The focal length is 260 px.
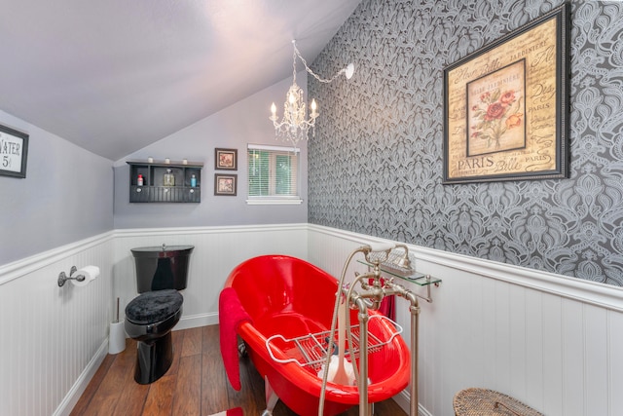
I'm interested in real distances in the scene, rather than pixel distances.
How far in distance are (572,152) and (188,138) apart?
301 cm

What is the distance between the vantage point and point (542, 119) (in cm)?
104

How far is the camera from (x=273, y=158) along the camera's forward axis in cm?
328

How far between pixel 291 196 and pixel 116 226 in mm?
1870

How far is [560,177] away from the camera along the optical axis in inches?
38.8

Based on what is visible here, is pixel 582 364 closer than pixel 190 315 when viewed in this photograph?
Yes

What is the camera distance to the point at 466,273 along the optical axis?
1.35 meters

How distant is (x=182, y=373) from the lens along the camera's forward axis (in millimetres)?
2061

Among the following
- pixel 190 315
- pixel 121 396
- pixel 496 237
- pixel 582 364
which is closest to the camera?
pixel 582 364

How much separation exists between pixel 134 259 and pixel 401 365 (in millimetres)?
2536

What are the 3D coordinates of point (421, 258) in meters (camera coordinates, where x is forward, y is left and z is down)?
(1.61, -0.68, 0.31)

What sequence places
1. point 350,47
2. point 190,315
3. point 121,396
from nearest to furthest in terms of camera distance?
point 121,396
point 350,47
point 190,315

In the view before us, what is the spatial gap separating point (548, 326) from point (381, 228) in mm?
1091

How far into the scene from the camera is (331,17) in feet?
7.52

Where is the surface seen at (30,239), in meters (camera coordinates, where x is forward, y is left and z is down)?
(1.29, 1.39, 0.15)

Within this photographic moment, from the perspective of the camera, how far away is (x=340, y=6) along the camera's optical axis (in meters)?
2.18

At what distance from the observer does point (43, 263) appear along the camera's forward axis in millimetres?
1375

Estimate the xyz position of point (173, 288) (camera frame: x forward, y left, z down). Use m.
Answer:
(2.52, 1.32, 0.78)

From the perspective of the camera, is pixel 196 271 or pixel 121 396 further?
pixel 196 271

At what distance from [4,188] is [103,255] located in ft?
4.54

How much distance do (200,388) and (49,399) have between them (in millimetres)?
824

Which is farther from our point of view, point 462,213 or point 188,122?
point 188,122

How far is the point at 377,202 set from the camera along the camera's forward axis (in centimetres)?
205
